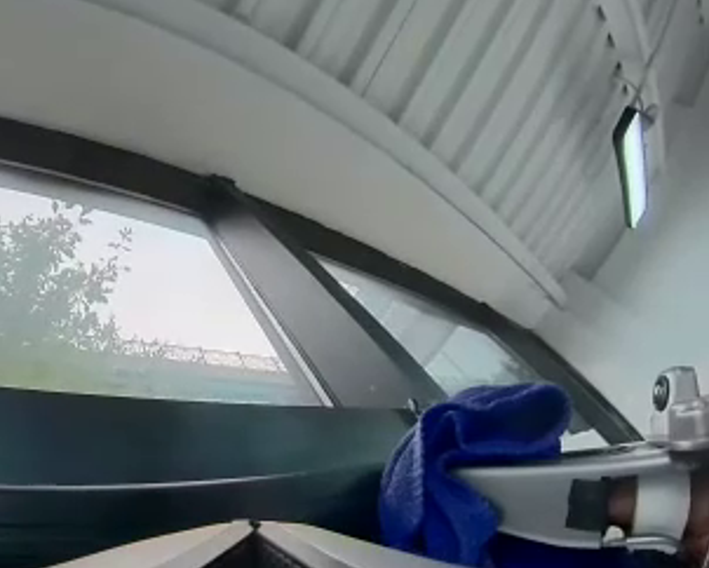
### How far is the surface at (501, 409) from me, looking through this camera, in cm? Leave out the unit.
15.6

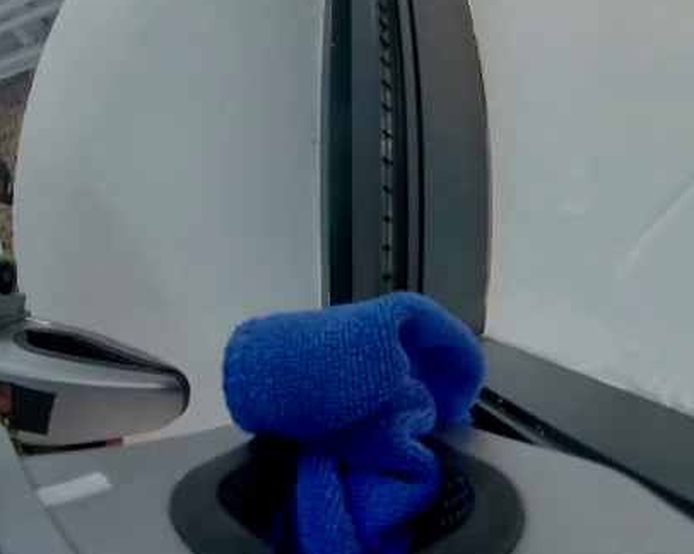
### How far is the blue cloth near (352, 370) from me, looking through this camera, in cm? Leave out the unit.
6.2

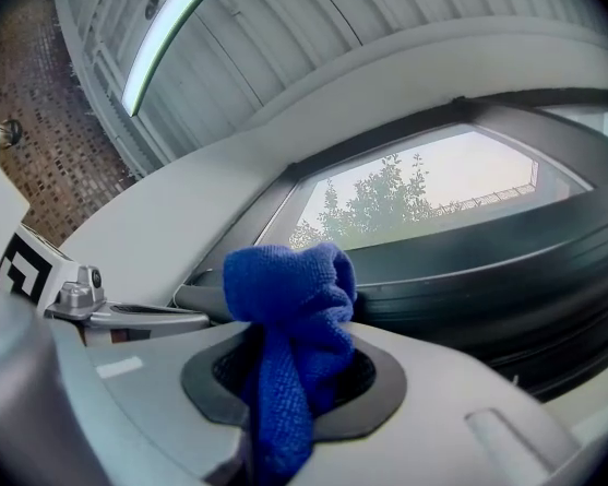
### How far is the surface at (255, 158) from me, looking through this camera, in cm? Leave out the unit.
69.0

